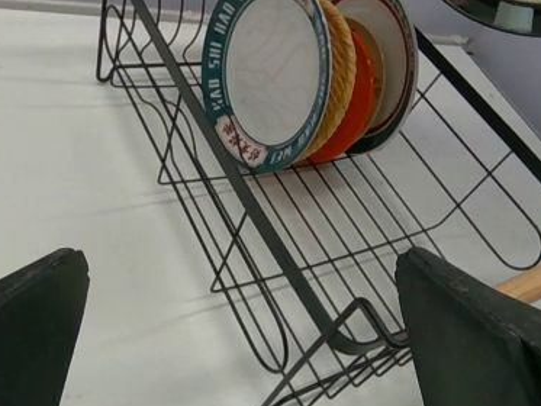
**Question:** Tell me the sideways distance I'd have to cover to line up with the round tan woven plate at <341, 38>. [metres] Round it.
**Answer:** right: 0.08 m

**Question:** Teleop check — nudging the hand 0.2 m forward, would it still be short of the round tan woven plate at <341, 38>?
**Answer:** yep

